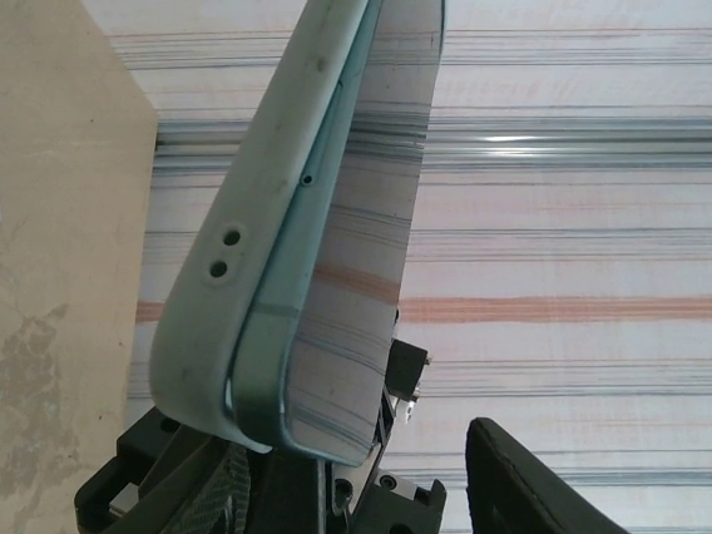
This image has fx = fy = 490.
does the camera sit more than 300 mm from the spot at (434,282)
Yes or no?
Yes.
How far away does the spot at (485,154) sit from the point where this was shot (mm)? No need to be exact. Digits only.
750
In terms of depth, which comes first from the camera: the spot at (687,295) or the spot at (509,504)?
spot at (509,504)
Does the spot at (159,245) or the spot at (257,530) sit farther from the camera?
spot at (159,245)
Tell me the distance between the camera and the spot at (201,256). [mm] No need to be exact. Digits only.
74
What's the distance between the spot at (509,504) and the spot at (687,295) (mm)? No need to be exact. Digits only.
773
